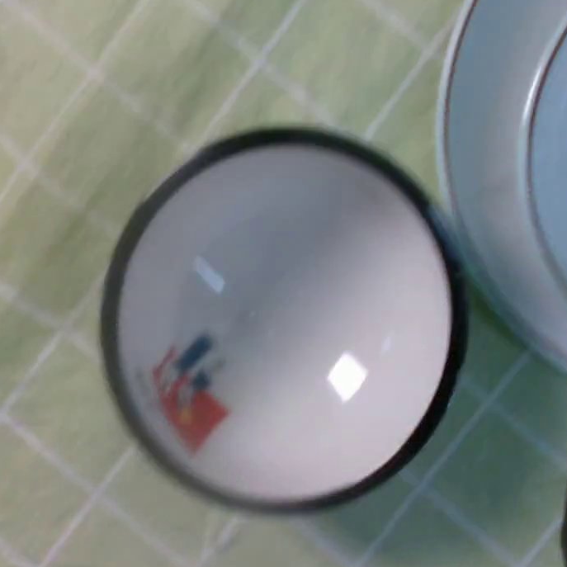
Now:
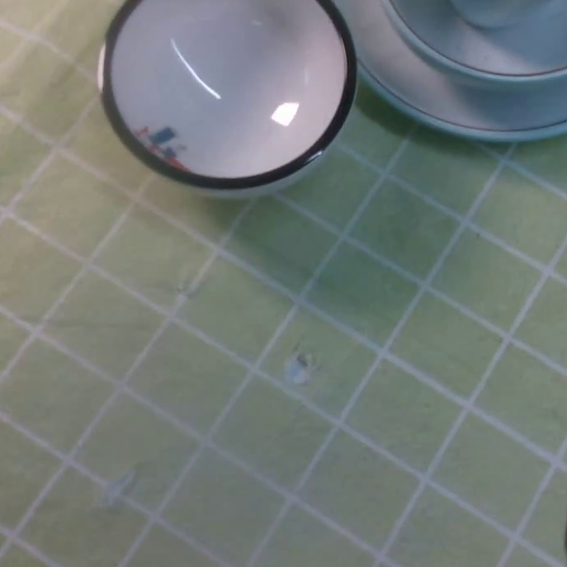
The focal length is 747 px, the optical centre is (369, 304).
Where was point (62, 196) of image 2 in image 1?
[65, 402]
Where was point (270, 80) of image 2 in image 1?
[337, 298]
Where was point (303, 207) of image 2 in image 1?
hidden
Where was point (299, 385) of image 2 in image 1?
out of view
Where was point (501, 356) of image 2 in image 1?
out of view
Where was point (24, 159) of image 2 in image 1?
[18, 348]
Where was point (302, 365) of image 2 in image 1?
out of view
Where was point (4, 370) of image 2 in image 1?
out of view
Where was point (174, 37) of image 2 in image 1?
[204, 246]
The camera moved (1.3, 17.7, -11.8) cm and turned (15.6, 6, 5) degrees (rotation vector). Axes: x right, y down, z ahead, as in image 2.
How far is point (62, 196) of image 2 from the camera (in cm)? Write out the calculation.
Same point in image 1: (65, 402)
Lens distortion: small
Corrected for the turn = (65, 402) rotated by (-15.6, -6, -5) degrees = (-41, 669)
Disparity in y = 669 - 196 = 473 px
Pixels from centre = 669 - 304 = 365 px
Depth = (focal length * move down - pixels from centre * move ahead) / disparity = (747 * 17.7 - 365 * (-11.8)) / 473 = (13221.9 - (-4307)) / 473 = 17528.9 / 473 = 37.1 cm
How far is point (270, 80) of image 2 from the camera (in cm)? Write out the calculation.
Same point in image 1: (337, 298)
Lens distortion: small
Corrected for the turn = (337, 298) rotated by (-15.6, -6, -5) degrees = (264, 514)
Disparity in y = 514 - 80 = 434 px
Pixels from centre = 514 - 304 = 210 px
Depth = (focal length * move down - pixels from centre * move ahead) / disparity = (747 * 17.7 - 210 * (-11.8)) / 434 = (13221.9 - (-2478)) / 434 = 15699.9 / 434 = 36.2 cm
